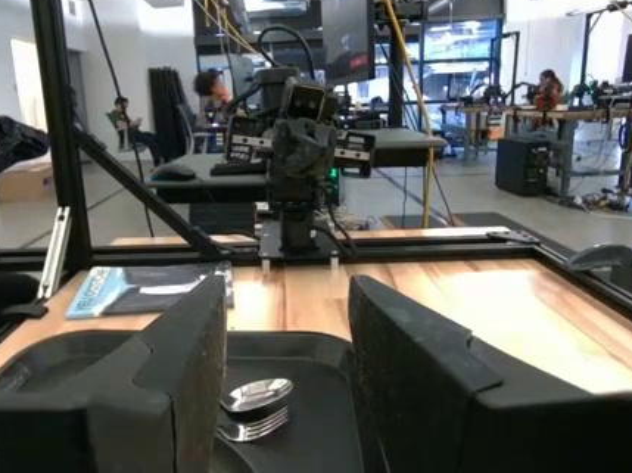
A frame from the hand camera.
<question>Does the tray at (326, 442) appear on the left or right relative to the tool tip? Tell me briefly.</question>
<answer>I'd say right.</answer>
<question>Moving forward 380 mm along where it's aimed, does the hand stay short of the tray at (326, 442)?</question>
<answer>No</answer>
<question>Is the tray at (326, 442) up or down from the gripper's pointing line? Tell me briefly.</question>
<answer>The gripper should go down.</answer>
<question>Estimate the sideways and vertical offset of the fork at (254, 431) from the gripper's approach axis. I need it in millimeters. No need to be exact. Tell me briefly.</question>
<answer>You'd move 7 mm left and 247 mm down.</answer>
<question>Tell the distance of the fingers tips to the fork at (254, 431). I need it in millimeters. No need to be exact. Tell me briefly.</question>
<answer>The fork at (254, 431) is 322 mm away.</answer>
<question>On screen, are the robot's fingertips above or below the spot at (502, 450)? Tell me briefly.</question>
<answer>In the photo, the robot's fingertips are above the spot at (502, 450).</answer>
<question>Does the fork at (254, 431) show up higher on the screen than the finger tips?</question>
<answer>No.</answer>
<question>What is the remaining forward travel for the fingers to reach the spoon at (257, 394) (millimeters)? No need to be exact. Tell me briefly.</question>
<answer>Roughly 238 mm.</answer>
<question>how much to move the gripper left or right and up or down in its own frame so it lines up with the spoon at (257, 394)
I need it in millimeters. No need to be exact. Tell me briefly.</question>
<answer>Go 4 mm left and 238 mm down.</answer>
